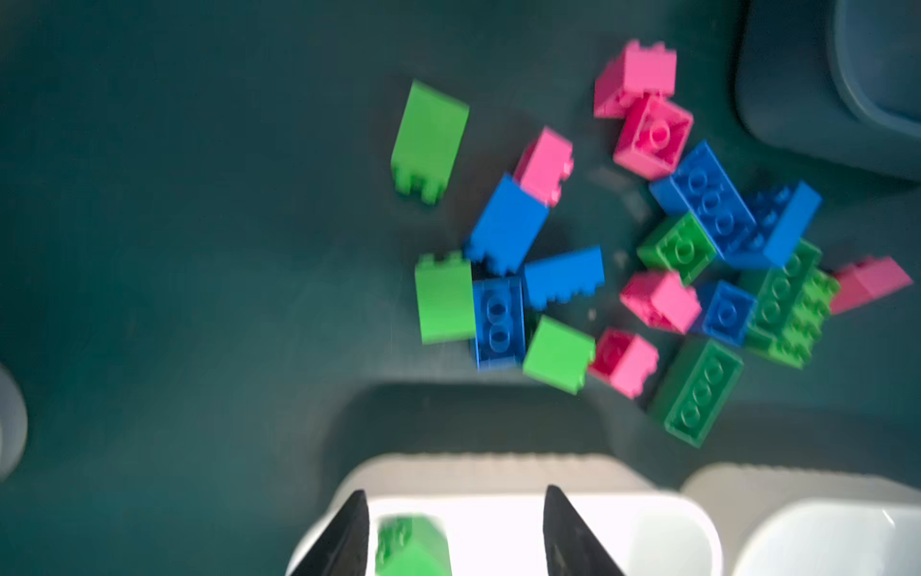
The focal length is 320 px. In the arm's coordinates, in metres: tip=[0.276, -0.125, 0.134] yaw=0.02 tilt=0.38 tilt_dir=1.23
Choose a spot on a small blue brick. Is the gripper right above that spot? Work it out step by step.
Small blue brick: pixel (497, 344)
Where the gripper would land: (427, 364)
Offset right in the picture ≈ 0.041 m
Offset up in the picture ≈ 0.015 m
Picture right, in the arm's axes = (cos(yaw), sin(yaw)) = (cos(0.02), sin(0.02)) = (1.000, 0.020)
Picture up, in the arm's axes = (-sin(yaw), cos(yaw)) = (-0.020, 1.000)
Move = offset right × picture right + offset up × picture up = 0.041 × (1.000, 0.020) + 0.015 × (-0.020, 1.000) = (0.041, 0.016) m
New position = tip + move = (0.276, -0.125) + (0.041, 0.016) = (0.317, -0.109) m
Distance to move = √(0.041² + 0.016²) = 0.044 m
Lined up (within 0.02 m)? 0.044 ≥ 0.02, so no
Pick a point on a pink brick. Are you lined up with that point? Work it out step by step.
Pink brick: pixel (545, 164)
Where the gripper would land: (427, 364)
Offset right in the picture ≈ 0.064 m
Offset up in the picture ≈ 0.113 m
Picture right, in the arm's axes = (cos(yaw), sin(yaw)) = (cos(0.02), sin(0.02)) = (1.000, 0.020)
Picture up, in the arm's axes = (-sin(yaw), cos(yaw)) = (-0.020, 1.000)
Move = offset right × picture right + offset up × picture up = 0.064 × (1.000, 0.020) + 0.113 × (-0.020, 1.000) = (0.062, 0.114) m
New position = tip + move = (0.276, -0.125) + (0.062, 0.114) = (0.338, -0.011) m
Distance to move = √(0.062² + 0.114²) = 0.130 m
Lined up (within 0.02 m)? 0.130 ≥ 0.02, so no
